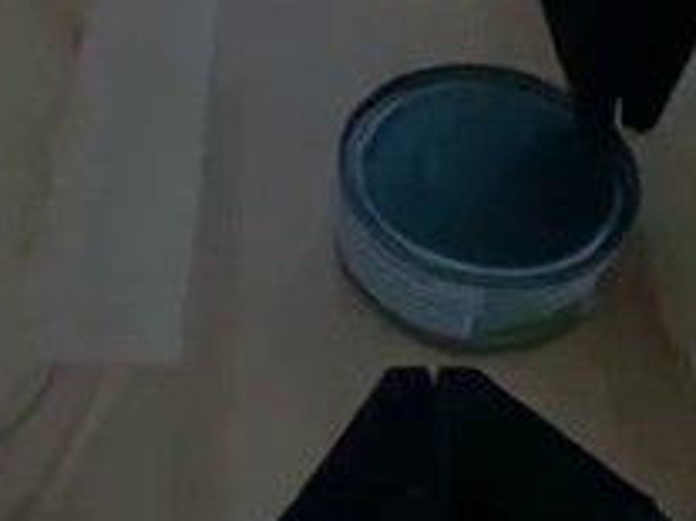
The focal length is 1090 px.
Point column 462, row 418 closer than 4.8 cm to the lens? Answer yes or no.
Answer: no
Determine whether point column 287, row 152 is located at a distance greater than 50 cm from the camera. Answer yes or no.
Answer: no
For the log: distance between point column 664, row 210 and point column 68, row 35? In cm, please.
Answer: 21.3
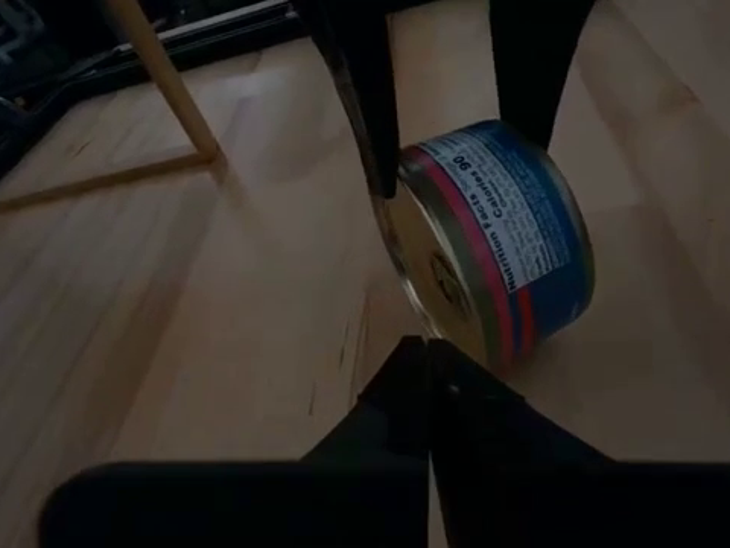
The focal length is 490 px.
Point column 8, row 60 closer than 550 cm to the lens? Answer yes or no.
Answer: yes
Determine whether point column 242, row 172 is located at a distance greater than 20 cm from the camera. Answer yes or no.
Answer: yes
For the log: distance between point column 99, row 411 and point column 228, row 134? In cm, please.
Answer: 24.8
